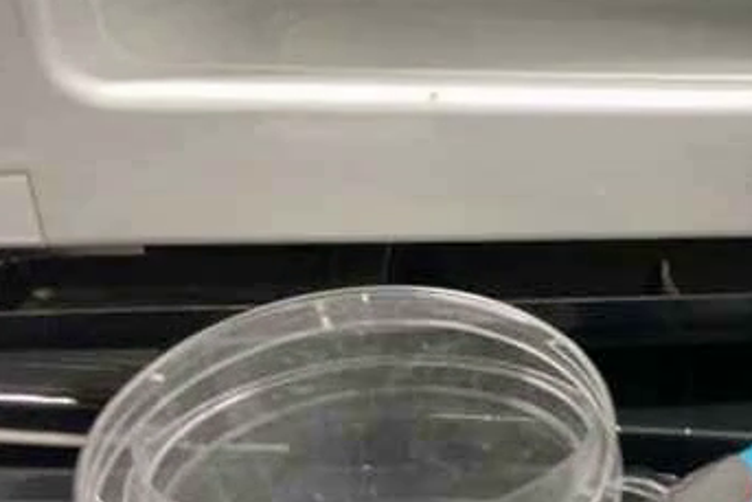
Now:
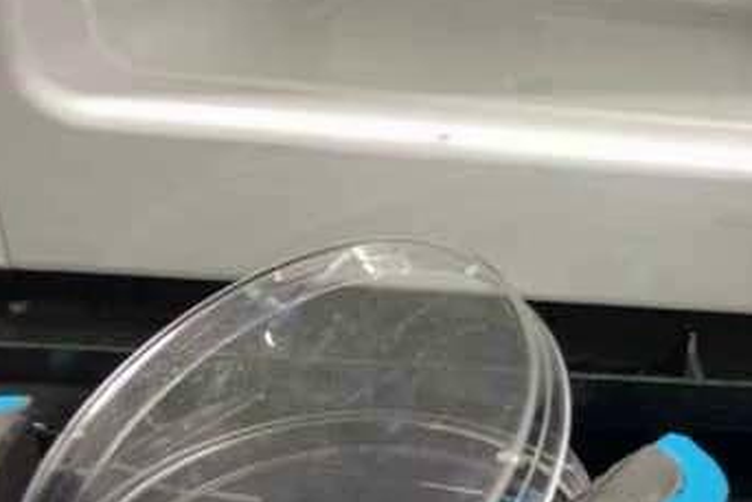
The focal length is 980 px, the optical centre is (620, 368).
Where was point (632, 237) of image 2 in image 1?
[605, 175]
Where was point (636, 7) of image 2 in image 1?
[568, 4]
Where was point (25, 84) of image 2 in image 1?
[52, 72]
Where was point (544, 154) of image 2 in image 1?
[523, 104]
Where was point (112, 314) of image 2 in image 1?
[137, 286]
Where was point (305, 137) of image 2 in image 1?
[310, 103]
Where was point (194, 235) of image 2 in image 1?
[213, 202]
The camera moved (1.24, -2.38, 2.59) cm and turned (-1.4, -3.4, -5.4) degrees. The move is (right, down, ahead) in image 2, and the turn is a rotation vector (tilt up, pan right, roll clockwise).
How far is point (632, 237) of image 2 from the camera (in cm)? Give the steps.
Same point in image 1: (605, 175)
Lens distortion: small
Corrected for the turn = (605, 175) rotated by (1.4, 3.4, 5.4) degrees = (683, 152)
Disparity in y = 152 − 237 = -85 px
Pixels from centre = 152 − 368 = -216 px
Depth = (focal length × move down − pixels from centre × move ahead) ÷ disparity = (980 × (-2.38) − (-216) × 2.59) ÷ (-85) = (-2332.4 − (-559.44)) ÷ (-85) = -1772.96 ÷ (-85) = 20.9 cm
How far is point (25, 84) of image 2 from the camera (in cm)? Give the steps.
Same point in image 1: (52, 72)
Lens distortion: small
Corrected for the turn = (52, 72) rotated by (1.4, 3.4, 5.4) degrees = (153, 7)
Disparity in x = 153 − 25 = 128 px
Pixels from centre = 153 − 620 = -467 px
Depth = (focal length × move right − pixels from centre × move ahead) ÷ disparity = (980 × 1.24 − (-467) × 2.59) ÷ 128 = (1215.2 − (-1209.53)) ÷ 128 = 2424.73 ÷ 128 = 18.9 cm
